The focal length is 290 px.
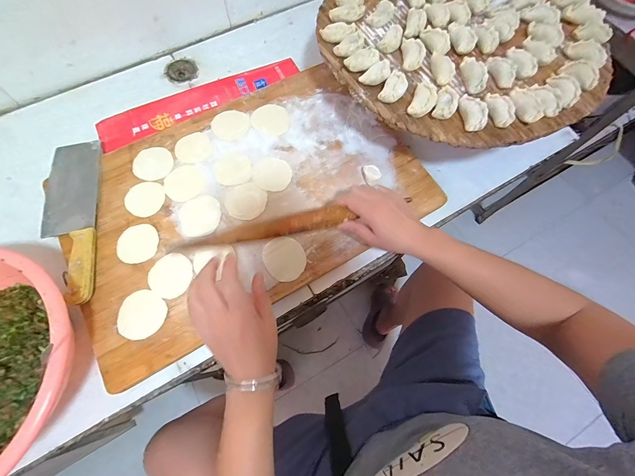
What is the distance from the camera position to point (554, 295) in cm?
34.1

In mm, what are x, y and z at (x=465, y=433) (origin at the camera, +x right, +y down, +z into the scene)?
(140, 185, 277)

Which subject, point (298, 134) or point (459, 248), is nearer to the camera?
point (459, 248)

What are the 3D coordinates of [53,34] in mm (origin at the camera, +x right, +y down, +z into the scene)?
(-472, -364, 523)

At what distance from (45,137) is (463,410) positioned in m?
0.842

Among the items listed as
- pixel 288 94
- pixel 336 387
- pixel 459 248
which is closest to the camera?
pixel 459 248

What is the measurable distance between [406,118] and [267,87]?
0.296 metres

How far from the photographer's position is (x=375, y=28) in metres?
0.485

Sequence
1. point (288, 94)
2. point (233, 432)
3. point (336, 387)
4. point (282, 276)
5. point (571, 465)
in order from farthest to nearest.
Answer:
1. point (336, 387)
2. point (288, 94)
3. point (282, 276)
4. point (233, 432)
5. point (571, 465)

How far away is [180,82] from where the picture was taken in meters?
0.598

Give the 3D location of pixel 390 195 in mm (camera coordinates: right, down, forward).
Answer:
(101, -59, 405)

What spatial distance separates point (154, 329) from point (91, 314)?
9.6cm

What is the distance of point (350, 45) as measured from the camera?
438 mm

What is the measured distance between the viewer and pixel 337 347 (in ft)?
3.552

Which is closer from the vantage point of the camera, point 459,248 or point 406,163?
point 459,248

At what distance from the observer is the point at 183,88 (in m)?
0.592

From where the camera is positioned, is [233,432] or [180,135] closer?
[233,432]

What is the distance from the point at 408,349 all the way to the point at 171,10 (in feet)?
2.671

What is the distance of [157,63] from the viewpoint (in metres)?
0.617

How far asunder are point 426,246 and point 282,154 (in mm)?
284

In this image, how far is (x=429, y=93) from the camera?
1.332 feet

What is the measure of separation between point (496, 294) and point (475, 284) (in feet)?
0.084

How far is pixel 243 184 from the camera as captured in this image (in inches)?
19.03
